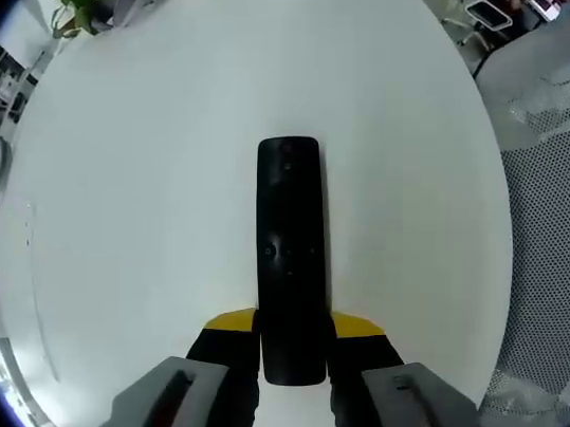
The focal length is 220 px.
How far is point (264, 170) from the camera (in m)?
0.12
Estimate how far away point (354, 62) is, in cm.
16.2
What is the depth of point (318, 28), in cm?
17.4
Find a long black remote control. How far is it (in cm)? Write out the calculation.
Pixel: (290, 220)
Opposite edges: (258, 262), (324, 261)
Apparent span = √((324 − 258)² + (262 − 261)²) = 66 px
True span ≈ 3.4 cm
Distance = focal length × true span / apparent span = 220 × 3.4 / 66 = 11.3 cm
